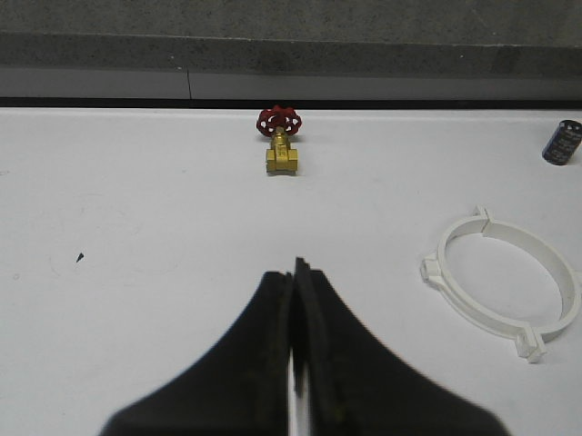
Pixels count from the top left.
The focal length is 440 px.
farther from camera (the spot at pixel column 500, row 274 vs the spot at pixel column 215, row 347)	the spot at pixel column 500, row 274
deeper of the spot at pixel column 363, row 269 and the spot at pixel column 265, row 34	the spot at pixel column 265, row 34
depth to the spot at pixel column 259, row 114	0.572m
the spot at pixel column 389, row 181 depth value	0.495m
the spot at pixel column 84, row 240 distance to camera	0.421m
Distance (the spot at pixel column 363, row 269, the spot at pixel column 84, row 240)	0.262m
